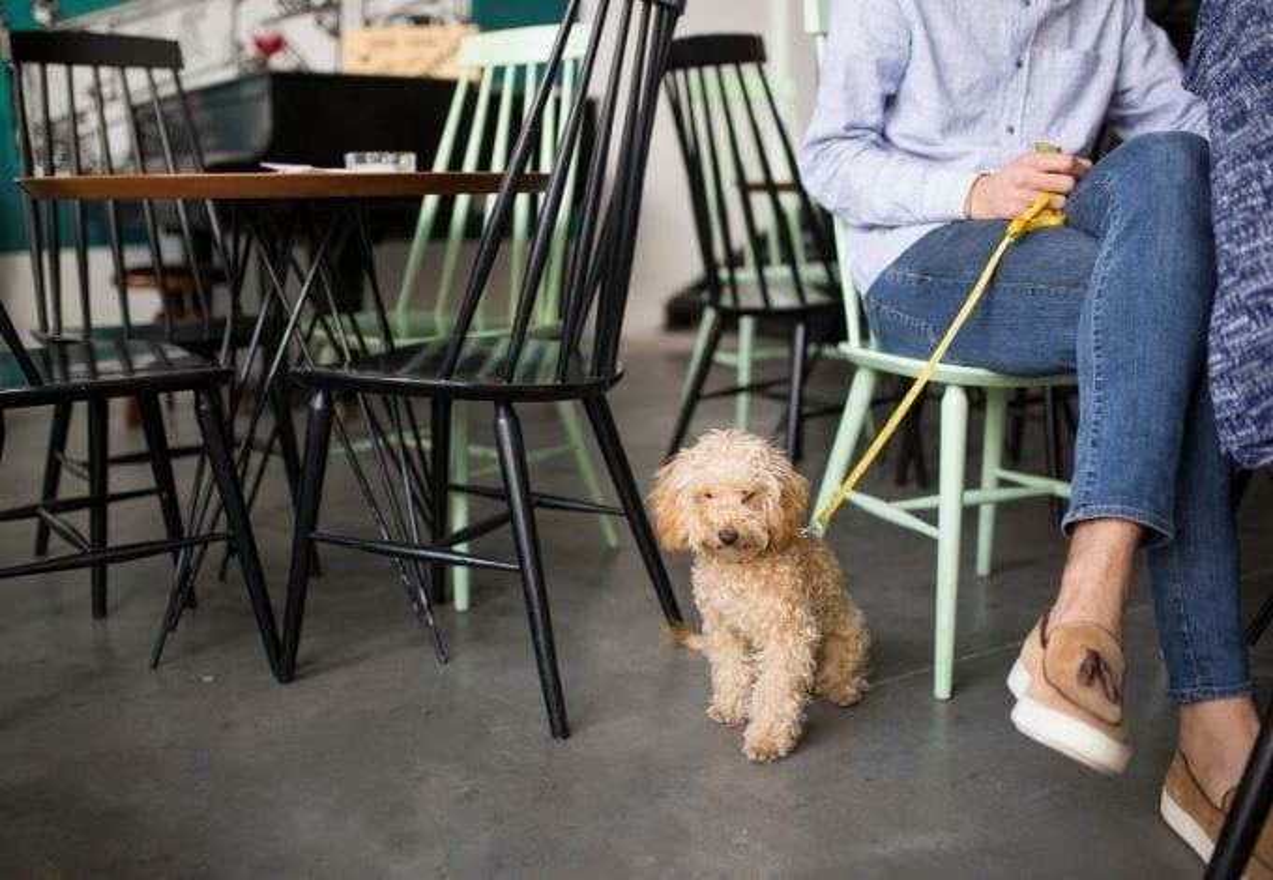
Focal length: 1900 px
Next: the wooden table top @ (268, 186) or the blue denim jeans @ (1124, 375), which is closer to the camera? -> The blue denim jeans.
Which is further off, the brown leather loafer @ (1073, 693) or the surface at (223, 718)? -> The surface at (223, 718).
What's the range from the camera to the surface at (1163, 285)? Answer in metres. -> 2.30 metres.
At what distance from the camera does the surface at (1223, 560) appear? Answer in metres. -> 2.30 metres.
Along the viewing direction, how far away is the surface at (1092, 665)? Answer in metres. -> 2.17 metres.
